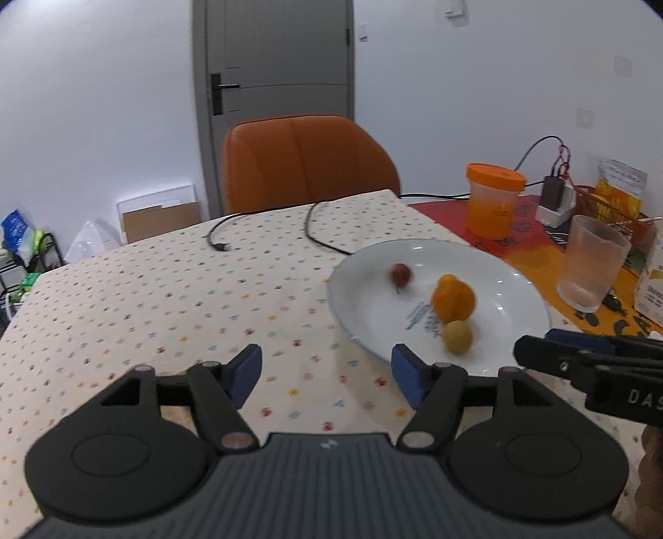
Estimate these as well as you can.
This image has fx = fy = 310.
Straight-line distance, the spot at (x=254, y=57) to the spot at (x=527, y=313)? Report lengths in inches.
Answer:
around 65.5 inches
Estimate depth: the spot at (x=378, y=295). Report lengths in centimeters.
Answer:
around 30.3 centimeters
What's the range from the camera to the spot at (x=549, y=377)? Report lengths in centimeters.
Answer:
around 21.0 centimeters
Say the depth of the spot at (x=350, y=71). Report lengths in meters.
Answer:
around 1.490 meters
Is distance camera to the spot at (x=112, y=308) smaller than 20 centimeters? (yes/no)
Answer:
no
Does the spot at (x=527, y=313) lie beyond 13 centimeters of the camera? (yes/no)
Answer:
yes
